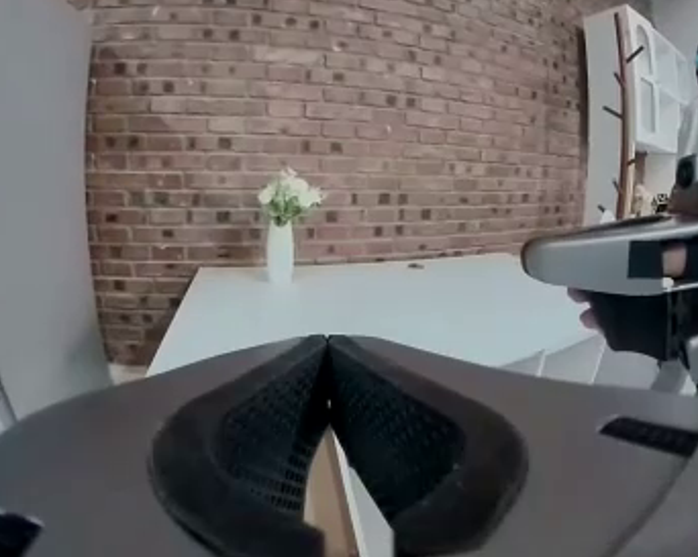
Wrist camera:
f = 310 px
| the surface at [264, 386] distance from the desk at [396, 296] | 80.5 centimeters |
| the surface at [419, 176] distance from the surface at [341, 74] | 46.3 centimeters |
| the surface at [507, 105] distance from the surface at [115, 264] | 161.9 centimeters |
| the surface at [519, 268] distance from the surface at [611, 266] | 110.3 centimeters |
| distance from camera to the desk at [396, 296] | 87.6 centimeters |
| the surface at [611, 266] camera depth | 14.1 centimeters |
